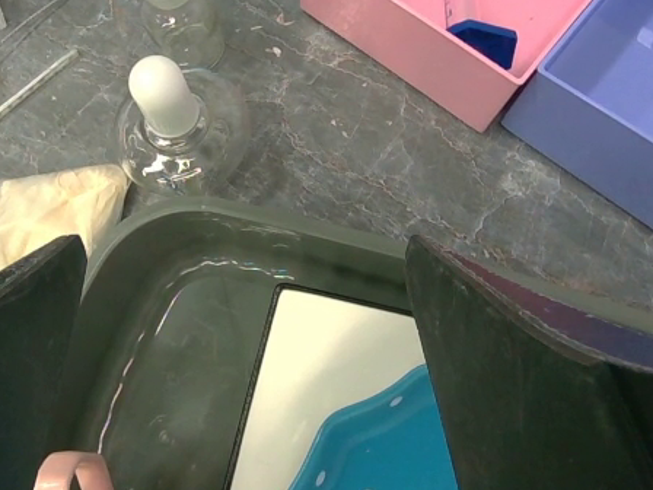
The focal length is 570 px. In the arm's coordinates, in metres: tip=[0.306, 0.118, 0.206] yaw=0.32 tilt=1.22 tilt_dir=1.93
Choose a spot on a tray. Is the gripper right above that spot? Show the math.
Tray: at (152, 318)
Going straight down, the gripper lands at: (274, 315)
Gap right in the image ≈ -0.074 m
Gap up in the image ≈ 0.003 m
Image right, in the arm's axes = (cos(yaw), sin(yaw)) = (cos(0.32), sin(0.32)) = (0.949, 0.315)
Image up, in the arm's axes = (-sin(yaw), cos(yaw)) = (-0.315, 0.949)
Move = gap right × image right + gap up × image up = -0.074 × (0.949, 0.315) + 0.003 × (-0.315, 0.949) = (-0.071, -0.020) m
New position = tip + move = (0.306, 0.118) + (-0.071, -0.020) = (0.235, 0.098) m
Length of the move = √((-0.071)² + (-0.020)²) = 0.074 m
Lined up (within 0.02 m)? 0.074 ≥ 0.02, so no
